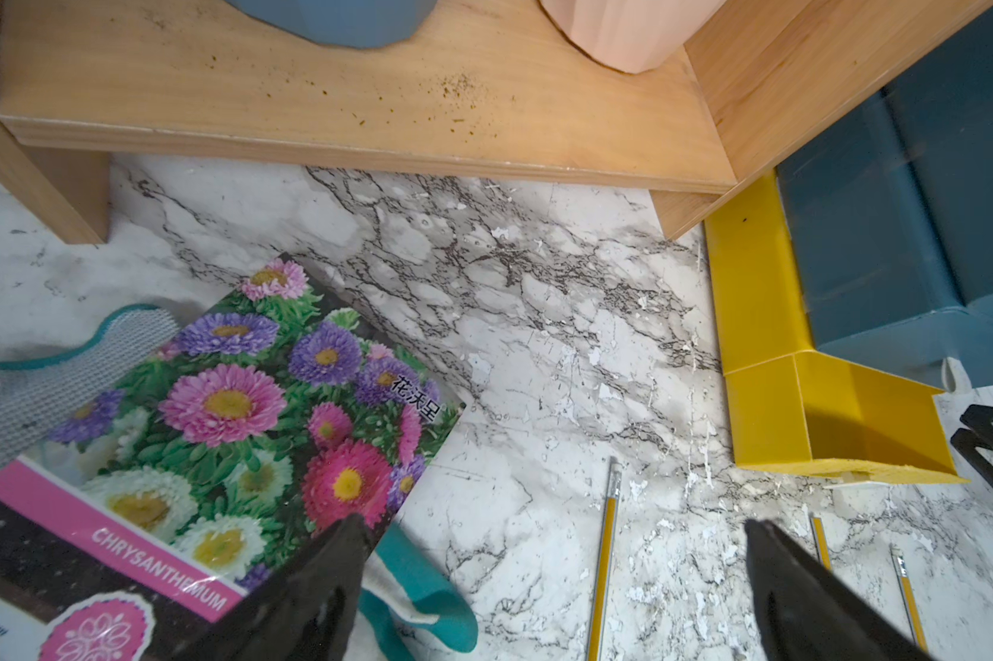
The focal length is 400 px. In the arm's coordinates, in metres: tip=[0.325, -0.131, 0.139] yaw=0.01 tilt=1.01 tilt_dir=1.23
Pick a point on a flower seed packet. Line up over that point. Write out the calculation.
Flower seed packet: at (223, 418)
Where the gripper would land: (430, 529)
Offset right in the picture ≈ -0.090 m
Offset up in the picture ≈ 0.038 m
Picture right, in the arm's axes = (cos(yaw), sin(yaw)) = (cos(0.01), sin(0.01)) = (1.000, 0.010)
Picture up, in the arm's axes = (-sin(yaw), cos(yaw)) = (-0.010, 1.000)
Move = offset right × picture right + offset up × picture up = -0.090 × (1.000, 0.010) + 0.038 × (-0.010, 1.000) = (-0.090, 0.037) m
New position = tip + move = (0.325, -0.131) + (-0.090, 0.037) = (0.235, -0.094) m
Distance to move = √((-0.090)² + 0.037²) = 0.097 m
Lined up before the move (within 0.02 m)? 0.097 ≥ 0.02, so no
